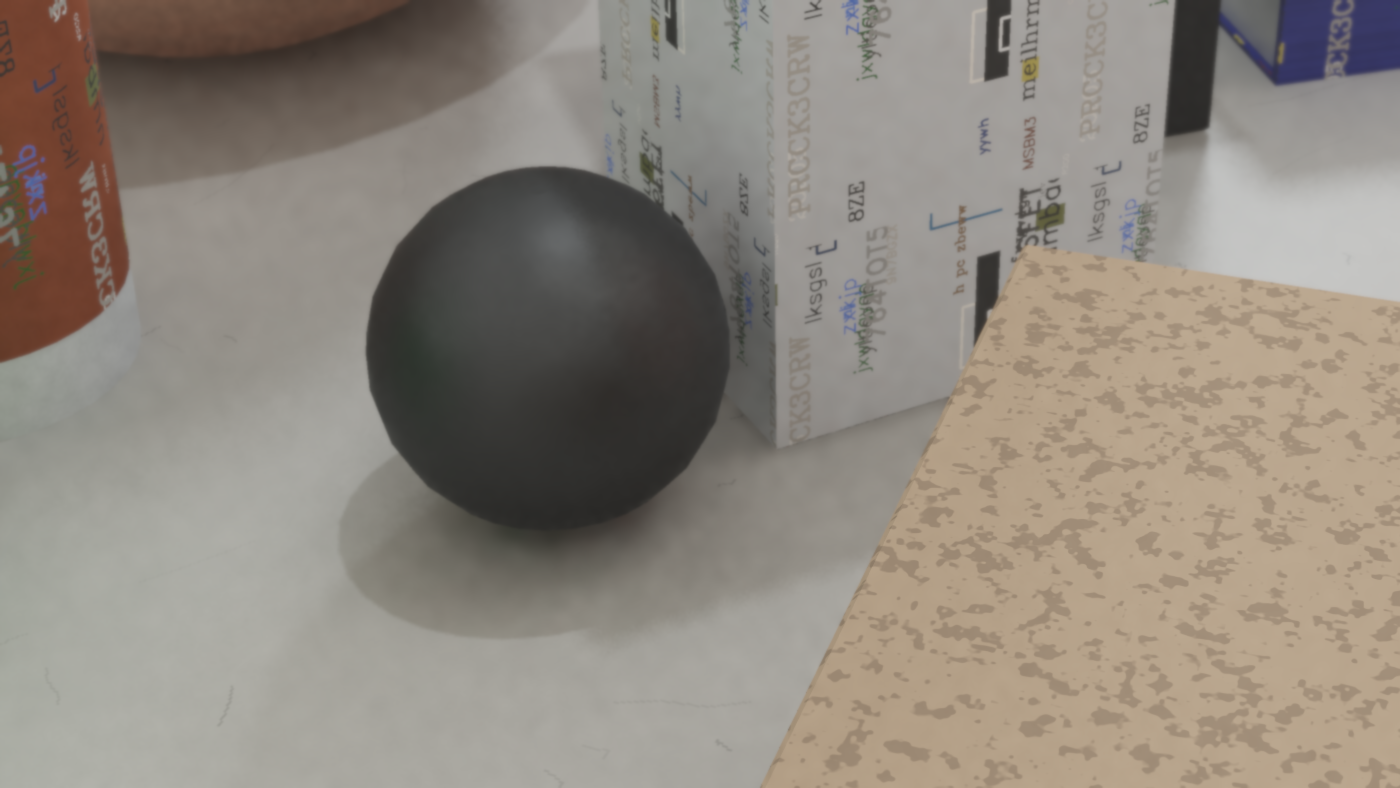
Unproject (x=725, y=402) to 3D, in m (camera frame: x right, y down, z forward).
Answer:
(0.004, 0.001, 0.457)

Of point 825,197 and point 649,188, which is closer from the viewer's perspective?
point 825,197

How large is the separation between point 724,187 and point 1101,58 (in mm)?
64

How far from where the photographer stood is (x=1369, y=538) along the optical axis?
11.26 inches

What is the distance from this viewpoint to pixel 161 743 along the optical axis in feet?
1.271

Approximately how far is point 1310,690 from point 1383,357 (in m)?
0.063

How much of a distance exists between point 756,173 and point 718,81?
16 mm

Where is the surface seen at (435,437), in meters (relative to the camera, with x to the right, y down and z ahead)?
(-0.039, 0.006, 0.401)

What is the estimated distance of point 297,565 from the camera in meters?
0.422

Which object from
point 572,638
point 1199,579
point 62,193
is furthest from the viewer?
point 62,193

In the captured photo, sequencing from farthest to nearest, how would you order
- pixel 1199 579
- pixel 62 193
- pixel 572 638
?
1. pixel 62 193
2. pixel 572 638
3. pixel 1199 579

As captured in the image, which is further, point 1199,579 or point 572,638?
point 572,638

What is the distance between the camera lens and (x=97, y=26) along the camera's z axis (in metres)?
0.535

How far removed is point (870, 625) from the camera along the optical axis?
27.6cm

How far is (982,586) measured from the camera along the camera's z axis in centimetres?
28.1

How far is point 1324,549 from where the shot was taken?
285mm

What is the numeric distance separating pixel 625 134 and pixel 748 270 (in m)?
0.047

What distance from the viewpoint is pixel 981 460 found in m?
0.300

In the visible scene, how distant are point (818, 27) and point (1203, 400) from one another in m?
0.119

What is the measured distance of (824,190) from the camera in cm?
42.1

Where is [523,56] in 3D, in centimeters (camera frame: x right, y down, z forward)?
(-3.7, -7.1, 56.8)

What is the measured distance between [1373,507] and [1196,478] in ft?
0.063
